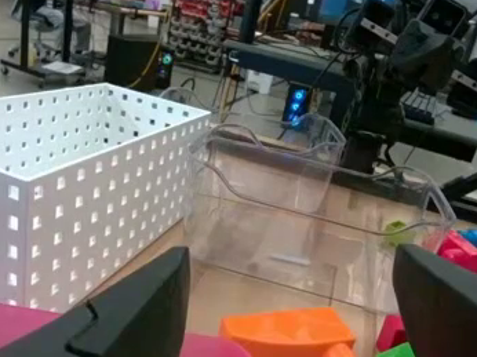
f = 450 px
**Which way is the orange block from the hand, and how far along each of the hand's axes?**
2.0 cm to the right, 15.7 cm down and 16.3 cm forward in the gripper frame.

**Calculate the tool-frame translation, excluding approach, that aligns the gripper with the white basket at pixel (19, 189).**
The in-plane displacement from the gripper axis to the white basket at pixel (19, 189) amounts to 14.8 cm to the left and 3.5 cm down.

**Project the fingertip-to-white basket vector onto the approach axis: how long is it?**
The white basket is 14.6 cm ahead.

